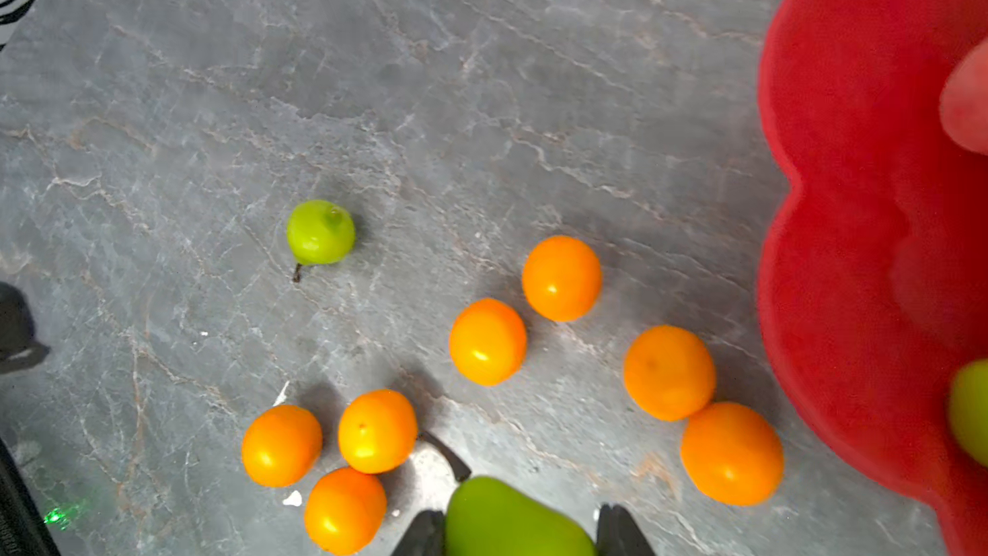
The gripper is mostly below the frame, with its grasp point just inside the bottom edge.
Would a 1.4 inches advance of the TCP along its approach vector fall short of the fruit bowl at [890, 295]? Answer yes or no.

Yes

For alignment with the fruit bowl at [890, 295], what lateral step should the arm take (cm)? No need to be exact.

Around 13 centimeters to the right.

